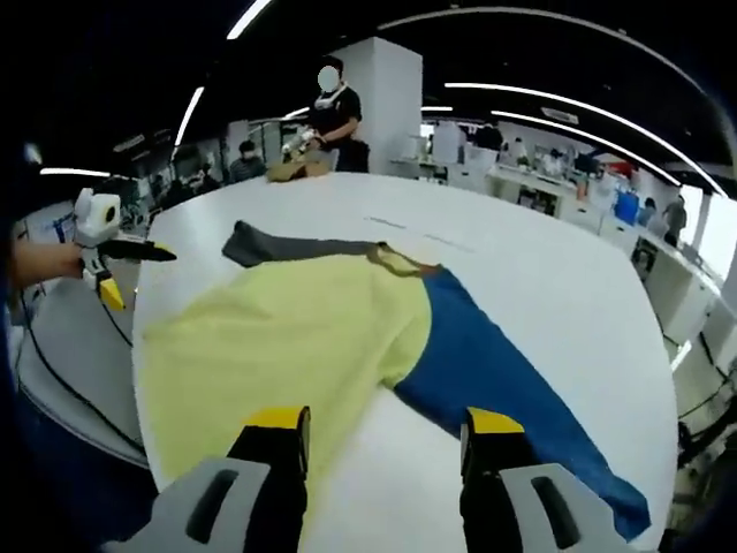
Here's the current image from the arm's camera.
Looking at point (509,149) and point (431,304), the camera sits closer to point (431,304).
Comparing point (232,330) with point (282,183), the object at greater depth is point (282,183).
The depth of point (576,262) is forty-three centimetres.
